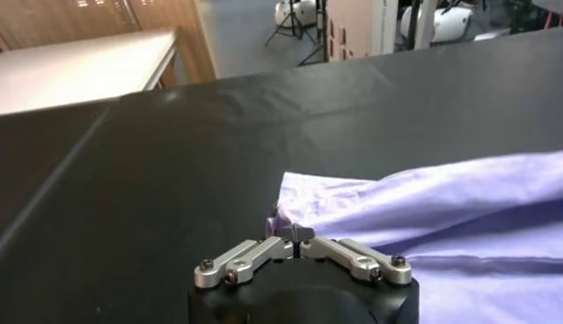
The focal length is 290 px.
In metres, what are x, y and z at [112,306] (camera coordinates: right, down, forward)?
(-0.149, 0.126, 0.251)

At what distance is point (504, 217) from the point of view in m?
0.256

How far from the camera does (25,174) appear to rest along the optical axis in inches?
16.56

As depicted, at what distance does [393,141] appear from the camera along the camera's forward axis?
37.5cm

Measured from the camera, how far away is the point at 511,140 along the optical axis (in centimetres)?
34.9

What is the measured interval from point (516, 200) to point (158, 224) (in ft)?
1.126

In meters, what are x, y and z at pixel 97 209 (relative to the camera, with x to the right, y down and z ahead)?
(-0.223, 0.056, 0.347)

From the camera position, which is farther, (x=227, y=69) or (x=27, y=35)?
(x=227, y=69)

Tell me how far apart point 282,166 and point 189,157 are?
13.6 centimetres

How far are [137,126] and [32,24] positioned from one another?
1092 millimetres

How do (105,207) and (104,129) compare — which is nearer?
(105,207)

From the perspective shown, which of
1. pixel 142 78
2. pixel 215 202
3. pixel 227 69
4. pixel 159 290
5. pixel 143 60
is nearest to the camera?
pixel 159 290

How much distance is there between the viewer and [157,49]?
0.842 metres

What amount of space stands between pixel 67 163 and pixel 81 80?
0.394 meters

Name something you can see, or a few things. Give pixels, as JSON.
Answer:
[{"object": "purple cloth", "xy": [310, 202]}]

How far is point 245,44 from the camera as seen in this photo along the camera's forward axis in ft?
11.050

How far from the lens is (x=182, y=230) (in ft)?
1.004

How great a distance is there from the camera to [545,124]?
0.364m
